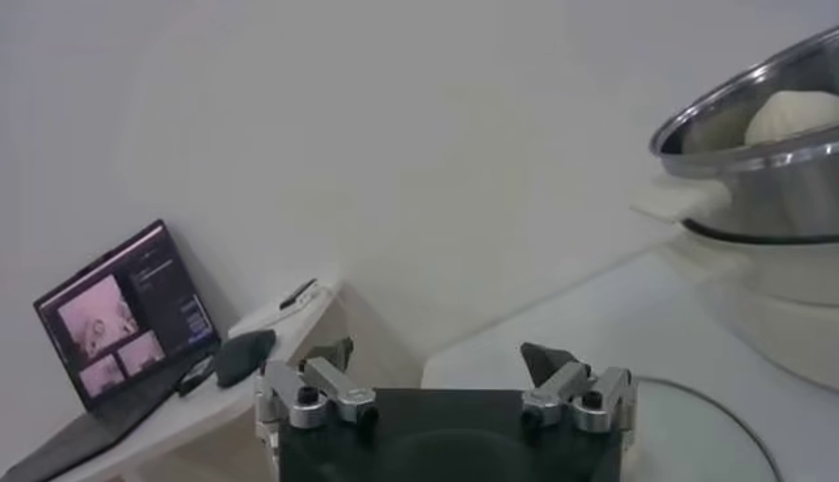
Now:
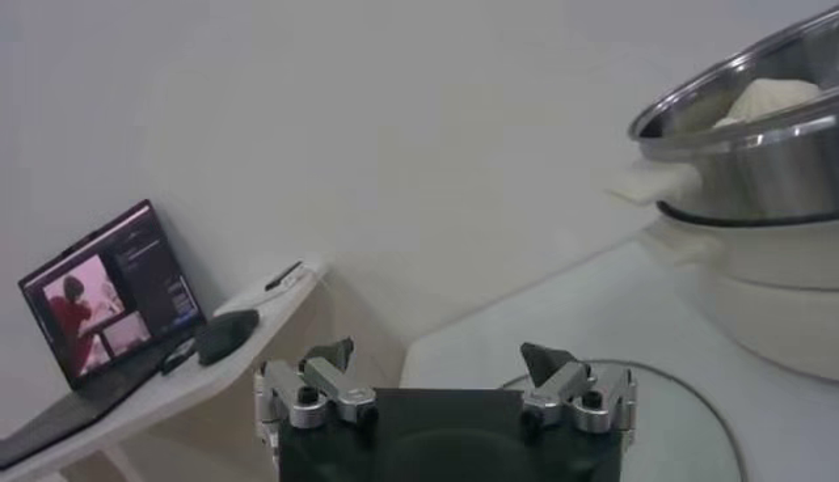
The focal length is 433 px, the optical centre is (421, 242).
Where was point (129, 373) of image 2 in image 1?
[145, 394]
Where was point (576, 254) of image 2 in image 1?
[592, 267]
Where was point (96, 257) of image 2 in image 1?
[110, 277]
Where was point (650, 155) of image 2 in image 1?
[674, 171]
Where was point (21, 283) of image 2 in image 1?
[36, 304]
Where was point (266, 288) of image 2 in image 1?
[281, 307]
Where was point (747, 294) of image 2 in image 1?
[779, 310]
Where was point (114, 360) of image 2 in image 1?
[129, 380]
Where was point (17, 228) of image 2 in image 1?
[33, 249]
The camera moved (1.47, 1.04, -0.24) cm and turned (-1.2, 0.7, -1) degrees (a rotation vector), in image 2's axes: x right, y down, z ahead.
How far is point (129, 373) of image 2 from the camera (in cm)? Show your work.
Match in image 1: (145, 394)
Lens distortion: small
With the camera's turn undone = (145, 394) rotated by (1.2, -0.7, 1) degrees = (137, 380)
Shift in x = 137 − 129 = 8 px, too small to triangulate
Depth by eye ≈ 68.3 cm
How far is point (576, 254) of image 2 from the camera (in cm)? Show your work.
Match in image 1: (592, 267)
Lens distortion: small
With the camera's turn undone = (592, 267) rotated by (1.2, -0.7, 1) degrees = (585, 261)
Shift in x = 585 − 576 = 9 px, too small to triangulate
Depth by eye ≈ 70.6 cm
